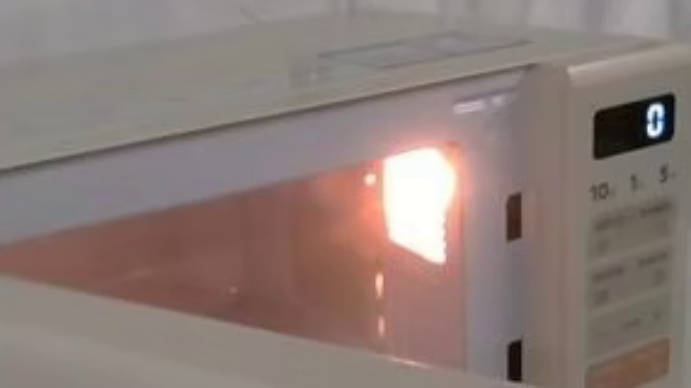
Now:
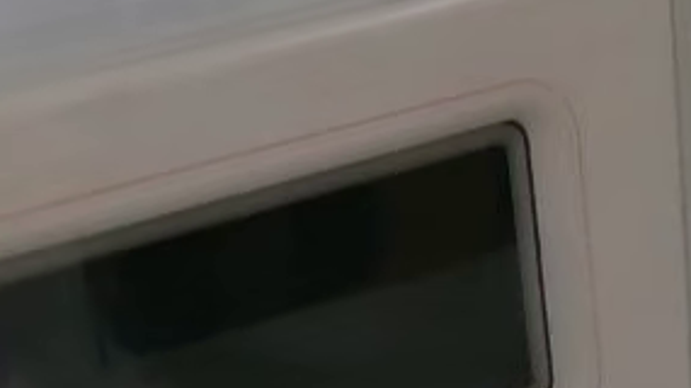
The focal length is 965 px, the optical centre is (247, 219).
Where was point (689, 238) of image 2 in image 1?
[571, 320]
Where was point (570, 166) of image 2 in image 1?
[478, 257]
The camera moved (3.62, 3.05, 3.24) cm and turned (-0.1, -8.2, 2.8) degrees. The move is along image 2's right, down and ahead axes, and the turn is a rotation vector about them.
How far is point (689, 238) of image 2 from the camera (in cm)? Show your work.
Same point in image 1: (571, 320)
Lens distortion: small
Corrected for the turn = (571, 320) rotated by (0.1, 8.2, -2.8) degrees = (738, 304)
Shift in y = 304 - 238 = 66 px
Pixels from centre = 304 - 219 = 85 px
Depth = (focal length * move down - pixels from centre * move ahead) / shift = (965 * 3.05 - 85 * 3.24) / 66 = (2943.25 - 275.4) / 66 = 2667.85 / 66 = 40.4 cm
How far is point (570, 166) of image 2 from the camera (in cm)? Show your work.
Same point in image 1: (478, 257)
Lens distortion: small
Corrected for the turn = (478, 257) rotated by (0.1, 8.2, -2.8) degrees = (632, 242)
Shift in y = 242 - 166 = 76 px
Pixels from centre = 242 - 219 = 23 px
Depth = (focal length * move down - pixels from centre * move ahead) / shift = (965 * 3.05 - 23 * 3.24) / 76 = (2943.25 - 74.52) / 76 = 2868.73 / 76 = 37.7 cm
